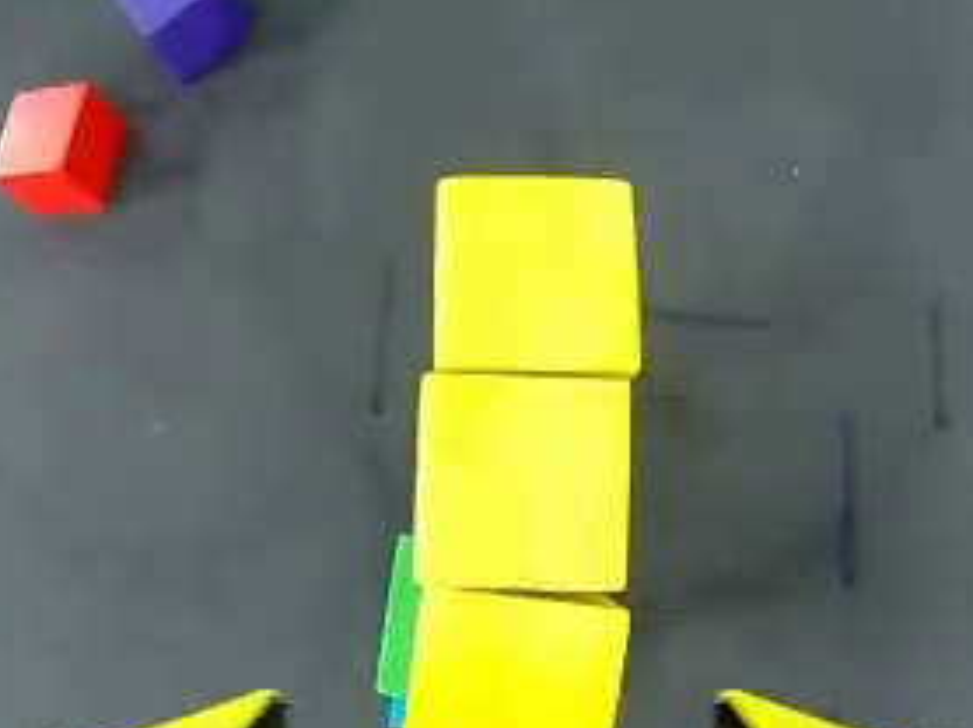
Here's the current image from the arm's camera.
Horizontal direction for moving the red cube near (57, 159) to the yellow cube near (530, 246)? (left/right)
right
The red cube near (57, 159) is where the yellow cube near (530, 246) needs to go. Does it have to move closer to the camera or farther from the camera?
farther
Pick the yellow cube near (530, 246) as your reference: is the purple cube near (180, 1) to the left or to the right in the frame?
left
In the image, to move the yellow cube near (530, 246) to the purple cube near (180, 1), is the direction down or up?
up
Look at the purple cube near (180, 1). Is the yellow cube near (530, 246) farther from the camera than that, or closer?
closer
